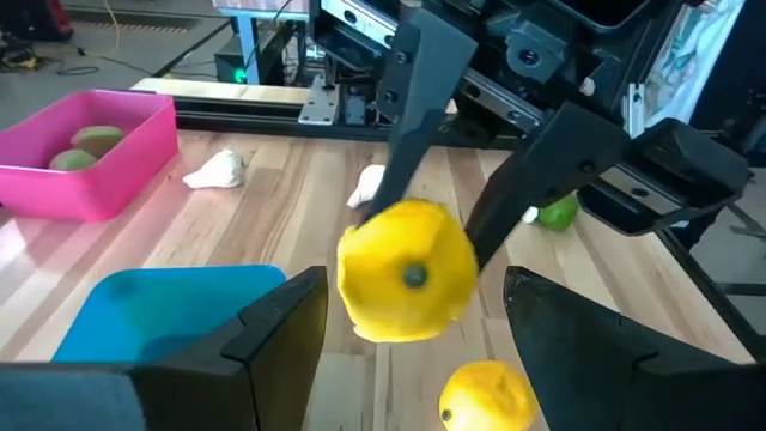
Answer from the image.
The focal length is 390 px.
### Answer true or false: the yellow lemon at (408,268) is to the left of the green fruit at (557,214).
true

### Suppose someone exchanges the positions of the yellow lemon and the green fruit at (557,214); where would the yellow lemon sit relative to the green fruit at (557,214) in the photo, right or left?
right

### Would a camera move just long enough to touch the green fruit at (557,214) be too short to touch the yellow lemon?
no

